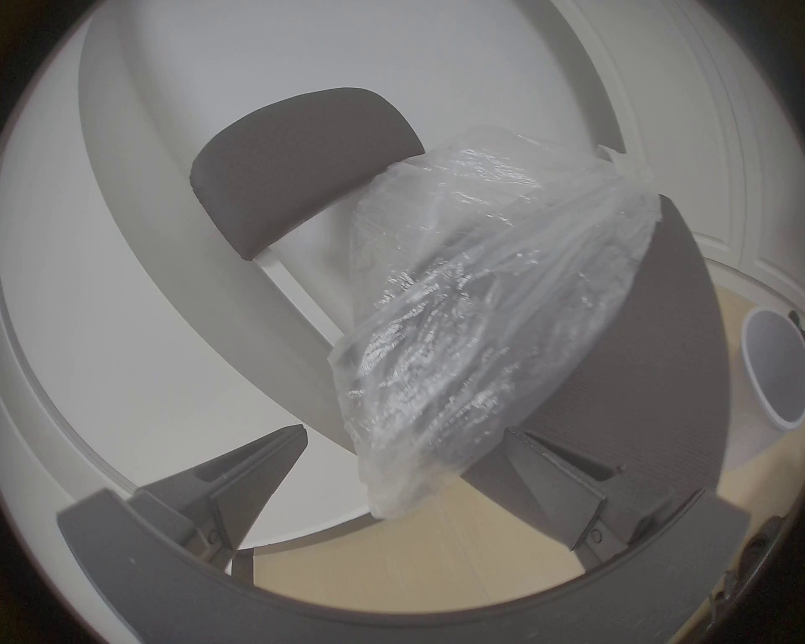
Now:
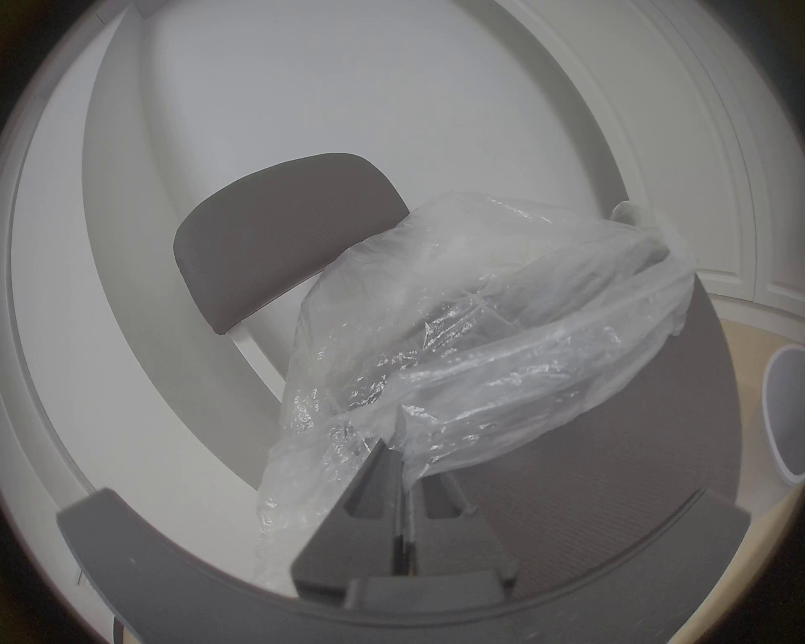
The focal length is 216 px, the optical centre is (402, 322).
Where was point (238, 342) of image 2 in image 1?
[268, 269]
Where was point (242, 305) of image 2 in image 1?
[270, 229]
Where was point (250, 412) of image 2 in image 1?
[274, 344]
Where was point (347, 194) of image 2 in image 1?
[366, 126]
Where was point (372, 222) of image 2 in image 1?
[391, 153]
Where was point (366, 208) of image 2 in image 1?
[385, 140]
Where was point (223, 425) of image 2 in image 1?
[253, 355]
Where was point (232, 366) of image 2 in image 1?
[251, 301]
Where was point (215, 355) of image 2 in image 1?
[234, 291]
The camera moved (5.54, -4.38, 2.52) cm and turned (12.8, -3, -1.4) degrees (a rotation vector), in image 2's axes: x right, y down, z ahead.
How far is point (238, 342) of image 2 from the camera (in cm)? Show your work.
Match in image 1: (268, 269)
Lens distortion: too large to triangulate
Estimated depth ≈ 25.0 cm
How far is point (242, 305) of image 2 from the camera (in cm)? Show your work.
Match in image 1: (270, 229)
Lens distortion: too large to triangulate
Estimated depth ≈ 24.2 cm
